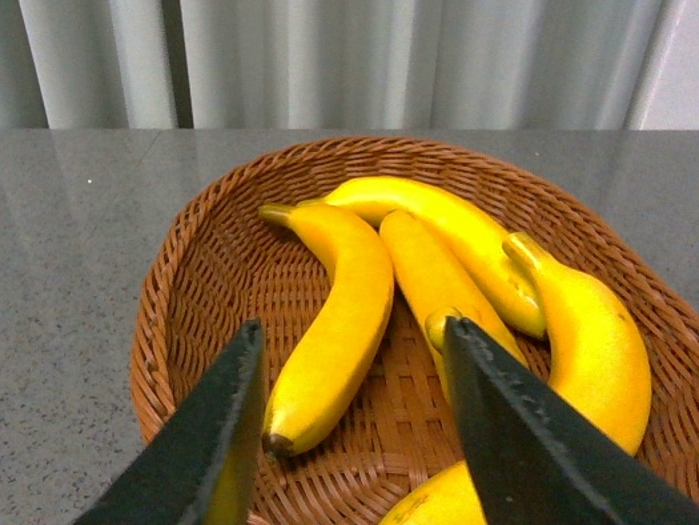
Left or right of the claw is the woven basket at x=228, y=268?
left
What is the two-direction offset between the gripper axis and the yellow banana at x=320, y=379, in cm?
right by 0.4 cm, down by 11.2 cm
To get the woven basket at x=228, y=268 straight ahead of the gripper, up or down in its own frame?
down
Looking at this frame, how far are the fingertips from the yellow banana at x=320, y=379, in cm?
about 14.3 cm
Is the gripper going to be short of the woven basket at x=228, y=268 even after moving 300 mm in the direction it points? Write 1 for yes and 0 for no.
0
